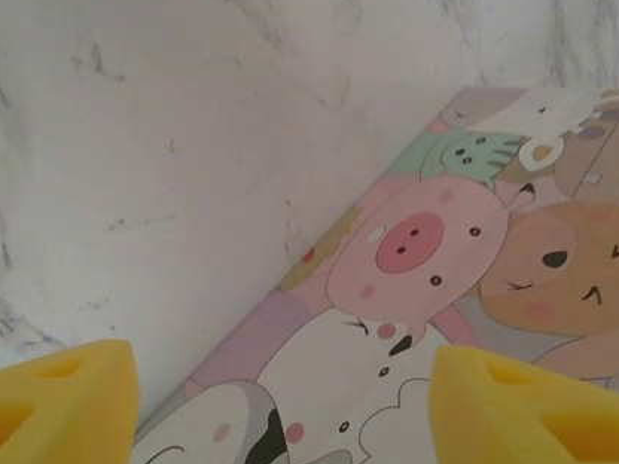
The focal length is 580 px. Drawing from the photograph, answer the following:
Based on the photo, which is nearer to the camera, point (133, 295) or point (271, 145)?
point (133, 295)

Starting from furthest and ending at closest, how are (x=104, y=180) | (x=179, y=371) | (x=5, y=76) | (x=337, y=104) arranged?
(x=337, y=104) → (x=179, y=371) → (x=104, y=180) → (x=5, y=76)

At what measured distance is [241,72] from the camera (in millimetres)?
180

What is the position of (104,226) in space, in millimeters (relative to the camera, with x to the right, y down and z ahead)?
(-57, -1, 160)

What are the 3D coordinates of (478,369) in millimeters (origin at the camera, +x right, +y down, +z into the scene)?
(23, 19, 83)

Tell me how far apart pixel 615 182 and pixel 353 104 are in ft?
0.30

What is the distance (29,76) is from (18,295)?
0.06m

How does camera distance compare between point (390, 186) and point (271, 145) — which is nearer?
point (271, 145)

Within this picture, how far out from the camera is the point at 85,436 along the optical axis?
0.242ft

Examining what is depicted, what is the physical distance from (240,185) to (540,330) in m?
0.10

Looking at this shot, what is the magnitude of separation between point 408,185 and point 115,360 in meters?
0.16

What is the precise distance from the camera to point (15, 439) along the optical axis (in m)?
0.06

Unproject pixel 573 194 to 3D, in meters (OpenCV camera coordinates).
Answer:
(0.082, -0.012, 0.184)

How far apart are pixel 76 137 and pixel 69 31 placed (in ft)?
0.09

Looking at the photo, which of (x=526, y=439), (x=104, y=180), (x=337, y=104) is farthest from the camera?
(x=337, y=104)

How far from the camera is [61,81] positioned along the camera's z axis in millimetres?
142

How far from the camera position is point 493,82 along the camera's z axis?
281mm

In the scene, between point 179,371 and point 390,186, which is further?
point 390,186

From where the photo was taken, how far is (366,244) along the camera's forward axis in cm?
20.7

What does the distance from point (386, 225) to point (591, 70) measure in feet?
0.74

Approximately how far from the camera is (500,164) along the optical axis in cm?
21.1

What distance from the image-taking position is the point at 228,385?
18.1cm

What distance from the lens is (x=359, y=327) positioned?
0.588ft
